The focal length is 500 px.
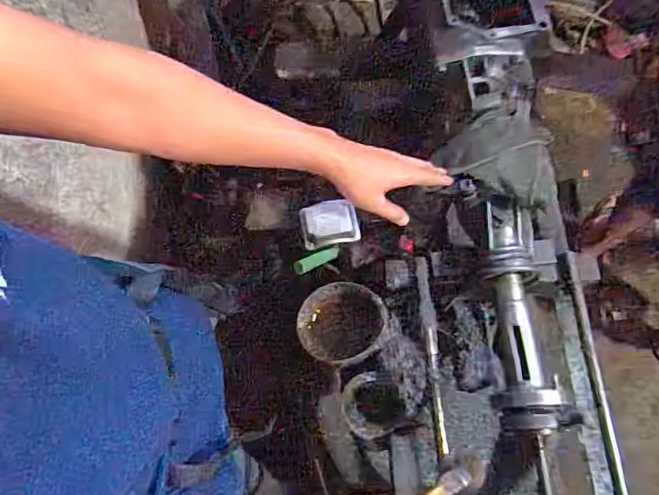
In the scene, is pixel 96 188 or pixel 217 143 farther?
pixel 96 188

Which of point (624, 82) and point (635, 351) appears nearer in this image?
point (635, 351)

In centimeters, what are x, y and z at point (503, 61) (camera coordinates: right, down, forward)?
(24.4, -26.1, 70.8)

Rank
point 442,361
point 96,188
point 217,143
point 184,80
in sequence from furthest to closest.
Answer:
point 96,188, point 442,361, point 217,143, point 184,80

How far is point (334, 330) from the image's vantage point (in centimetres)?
71.3

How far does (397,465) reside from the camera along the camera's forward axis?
25.50 inches

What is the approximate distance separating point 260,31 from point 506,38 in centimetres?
111.7

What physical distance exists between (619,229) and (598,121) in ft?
1.309

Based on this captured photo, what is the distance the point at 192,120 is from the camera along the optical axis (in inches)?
16.71

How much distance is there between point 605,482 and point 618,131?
124.5cm

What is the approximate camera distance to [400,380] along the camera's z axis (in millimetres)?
665

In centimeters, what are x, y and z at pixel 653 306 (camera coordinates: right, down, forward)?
(85.5, 15.5, 134.0)

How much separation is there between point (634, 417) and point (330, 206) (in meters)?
1.091

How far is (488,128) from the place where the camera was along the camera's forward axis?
0.667m

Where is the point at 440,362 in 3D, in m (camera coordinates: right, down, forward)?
(0.146, 0.151, 0.656)

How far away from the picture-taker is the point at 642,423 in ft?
4.318

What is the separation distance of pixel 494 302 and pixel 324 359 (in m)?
0.243

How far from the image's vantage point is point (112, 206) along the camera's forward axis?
46.62 inches

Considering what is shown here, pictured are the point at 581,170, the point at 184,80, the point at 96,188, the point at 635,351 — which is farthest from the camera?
the point at 581,170

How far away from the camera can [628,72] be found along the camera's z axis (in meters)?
1.590

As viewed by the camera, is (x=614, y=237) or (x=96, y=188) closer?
(x=96, y=188)

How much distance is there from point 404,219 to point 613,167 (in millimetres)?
1269

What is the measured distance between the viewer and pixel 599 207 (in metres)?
1.423
